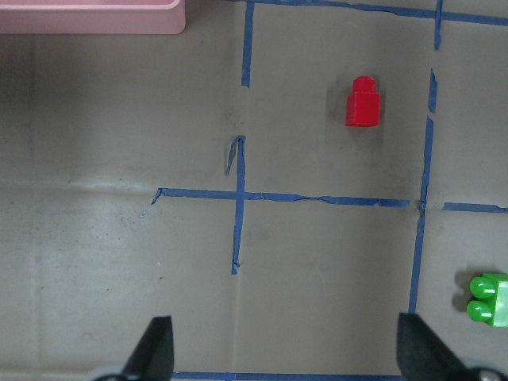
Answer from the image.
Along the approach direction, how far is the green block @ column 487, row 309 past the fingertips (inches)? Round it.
12

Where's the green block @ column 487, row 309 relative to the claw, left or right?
right

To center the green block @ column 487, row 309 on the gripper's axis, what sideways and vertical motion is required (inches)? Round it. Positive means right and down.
(11, 5)

